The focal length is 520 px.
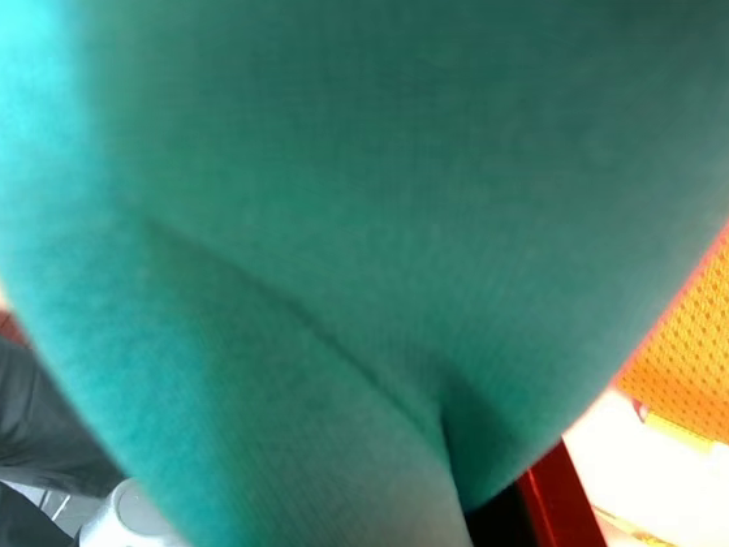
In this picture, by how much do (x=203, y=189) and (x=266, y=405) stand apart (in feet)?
0.08

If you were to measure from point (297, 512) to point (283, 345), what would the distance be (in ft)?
0.06

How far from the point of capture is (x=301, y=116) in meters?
0.06

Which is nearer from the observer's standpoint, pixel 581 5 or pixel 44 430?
pixel 581 5

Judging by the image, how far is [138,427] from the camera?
0.184 feet

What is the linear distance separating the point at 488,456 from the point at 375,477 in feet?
0.06

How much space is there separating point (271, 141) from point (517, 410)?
0.04m

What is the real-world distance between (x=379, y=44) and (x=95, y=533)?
1.415 ft

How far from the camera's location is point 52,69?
0.181 ft

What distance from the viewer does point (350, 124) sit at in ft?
0.18

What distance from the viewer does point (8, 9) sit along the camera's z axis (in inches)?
2.39

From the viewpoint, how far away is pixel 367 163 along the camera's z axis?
5.6 centimetres

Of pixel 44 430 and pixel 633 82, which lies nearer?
pixel 633 82

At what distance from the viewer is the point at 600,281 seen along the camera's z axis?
6.1 cm

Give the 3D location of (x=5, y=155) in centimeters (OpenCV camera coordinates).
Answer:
(-4.0, -1.3, 5.7)

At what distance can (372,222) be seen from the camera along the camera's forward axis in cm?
5.7

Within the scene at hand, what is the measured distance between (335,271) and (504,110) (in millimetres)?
26

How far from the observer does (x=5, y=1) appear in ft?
0.20

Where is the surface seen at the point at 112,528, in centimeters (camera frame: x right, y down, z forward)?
(-18.3, 18.5, 36.3)

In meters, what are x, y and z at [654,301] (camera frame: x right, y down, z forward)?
(0.036, 0.004, 0.064)
